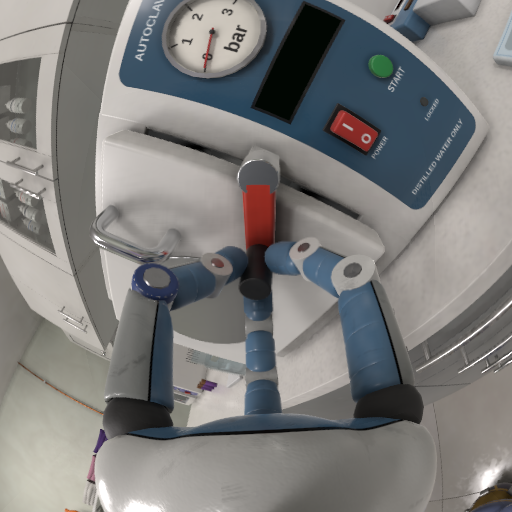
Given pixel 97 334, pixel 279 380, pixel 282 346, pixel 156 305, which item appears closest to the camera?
pixel 156 305

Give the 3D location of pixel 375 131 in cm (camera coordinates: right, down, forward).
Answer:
(7.7, -8.0, 11.8)

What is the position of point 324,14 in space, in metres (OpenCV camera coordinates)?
(0.041, -0.143, 0.076)

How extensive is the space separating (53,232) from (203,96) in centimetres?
73.8

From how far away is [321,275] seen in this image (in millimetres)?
91

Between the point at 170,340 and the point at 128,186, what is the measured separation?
0.397 ft

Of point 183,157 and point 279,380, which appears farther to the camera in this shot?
point 279,380

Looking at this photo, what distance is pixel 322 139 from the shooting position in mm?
134

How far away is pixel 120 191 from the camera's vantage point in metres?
0.140

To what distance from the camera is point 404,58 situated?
3.33 inches

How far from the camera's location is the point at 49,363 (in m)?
1.425

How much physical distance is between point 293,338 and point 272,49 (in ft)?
0.853

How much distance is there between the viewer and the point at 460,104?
0.091 metres

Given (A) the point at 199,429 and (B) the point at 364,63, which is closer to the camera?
(A) the point at 199,429

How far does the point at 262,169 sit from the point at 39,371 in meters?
2.715

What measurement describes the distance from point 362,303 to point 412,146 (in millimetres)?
136

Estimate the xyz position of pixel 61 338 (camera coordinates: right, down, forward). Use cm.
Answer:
(-202.9, 86.1, 166.3)

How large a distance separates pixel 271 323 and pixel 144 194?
11.9 centimetres

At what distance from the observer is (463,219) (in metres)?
0.129

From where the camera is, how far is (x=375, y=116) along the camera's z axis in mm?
117

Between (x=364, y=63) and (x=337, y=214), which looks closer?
(x=364, y=63)

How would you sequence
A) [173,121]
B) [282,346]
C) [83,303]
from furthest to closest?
[83,303] > [282,346] > [173,121]

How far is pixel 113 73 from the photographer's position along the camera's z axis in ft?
0.346
